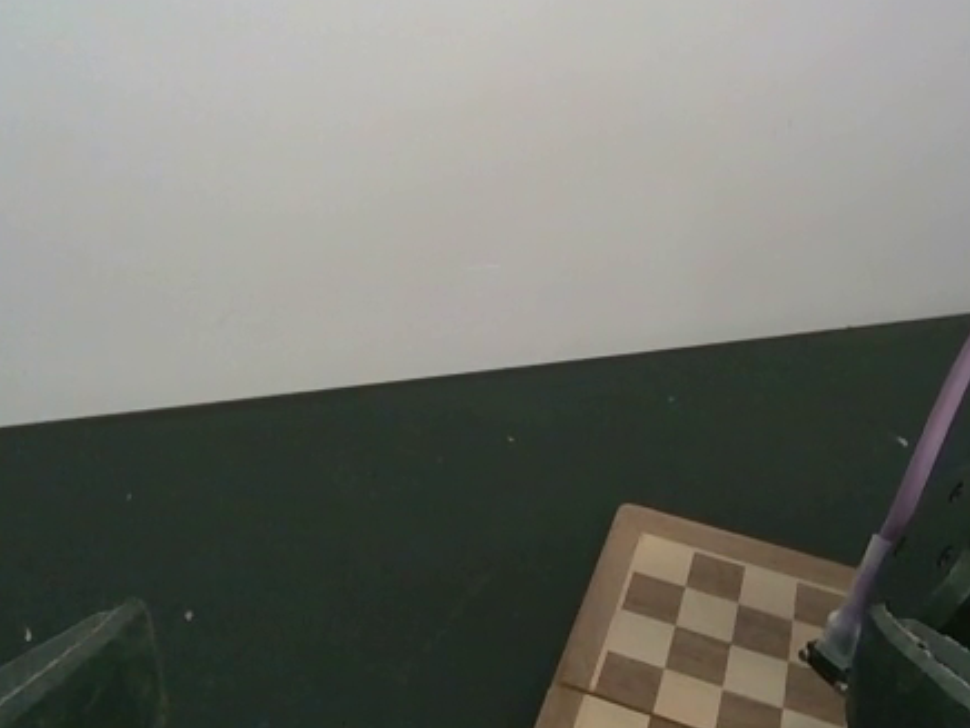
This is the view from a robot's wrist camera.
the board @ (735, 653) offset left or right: right 117 millimeters
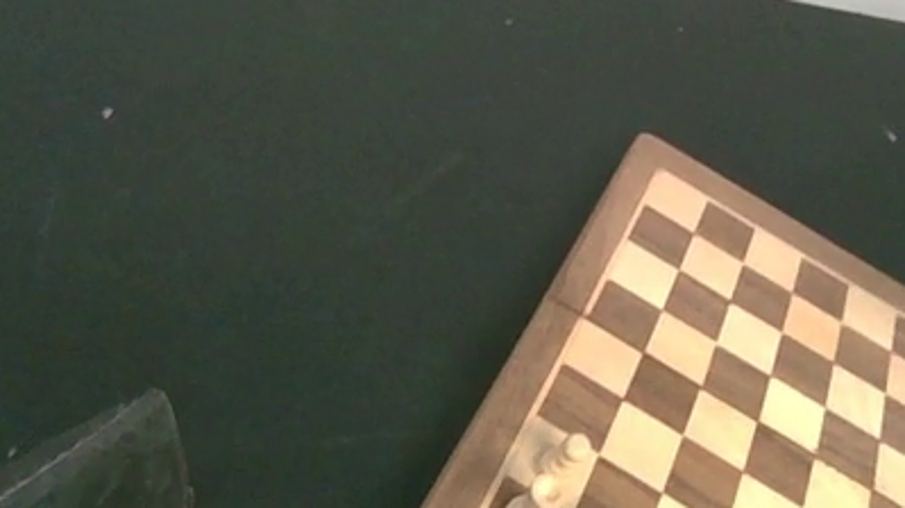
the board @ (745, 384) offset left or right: right 73 millimeters
